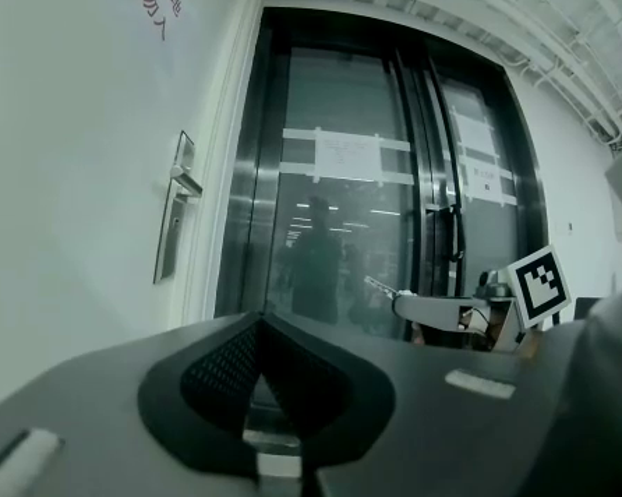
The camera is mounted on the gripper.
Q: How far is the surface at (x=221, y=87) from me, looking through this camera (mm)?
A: Approx. 440 millimetres
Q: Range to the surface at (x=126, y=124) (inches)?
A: Approx. 7.4 inches
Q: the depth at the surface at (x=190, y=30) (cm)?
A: Approx. 24.6 centimetres
